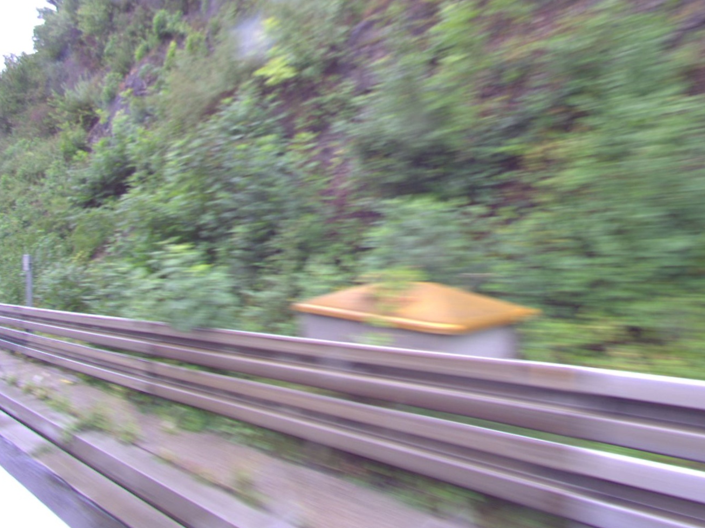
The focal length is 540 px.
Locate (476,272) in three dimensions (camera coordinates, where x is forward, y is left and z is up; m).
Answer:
(5.41, -1.27, -0.08)

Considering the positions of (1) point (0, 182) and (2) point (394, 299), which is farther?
(1) point (0, 182)

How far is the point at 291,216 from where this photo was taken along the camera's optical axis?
7.33 meters

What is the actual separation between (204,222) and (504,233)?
4680mm

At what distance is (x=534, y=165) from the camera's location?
6311 millimetres

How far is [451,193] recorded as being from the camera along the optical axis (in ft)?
22.2

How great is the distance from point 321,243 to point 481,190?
2.20 m

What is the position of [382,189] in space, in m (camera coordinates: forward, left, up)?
(7.40, -0.42, 1.00)

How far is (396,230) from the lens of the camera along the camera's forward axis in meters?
6.47

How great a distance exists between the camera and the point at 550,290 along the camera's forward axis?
4.81 metres

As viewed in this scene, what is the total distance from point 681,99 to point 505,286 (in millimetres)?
2125

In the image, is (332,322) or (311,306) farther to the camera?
(332,322)

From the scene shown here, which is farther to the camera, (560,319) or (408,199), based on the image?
(408,199)

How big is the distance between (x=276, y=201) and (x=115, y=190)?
8.82m

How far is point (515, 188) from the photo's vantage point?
6.59 metres

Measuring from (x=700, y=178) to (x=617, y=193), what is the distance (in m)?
1.46

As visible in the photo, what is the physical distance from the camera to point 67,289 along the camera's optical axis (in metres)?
10.6

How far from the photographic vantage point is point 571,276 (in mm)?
4779

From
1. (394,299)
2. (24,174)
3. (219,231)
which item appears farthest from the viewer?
(24,174)

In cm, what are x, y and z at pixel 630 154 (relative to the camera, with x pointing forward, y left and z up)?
(611, -326, 125)

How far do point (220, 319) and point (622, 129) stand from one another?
602cm

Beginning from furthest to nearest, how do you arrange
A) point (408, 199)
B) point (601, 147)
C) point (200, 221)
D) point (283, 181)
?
point (200, 221) > point (283, 181) > point (408, 199) > point (601, 147)

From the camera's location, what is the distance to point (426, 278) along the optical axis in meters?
4.14
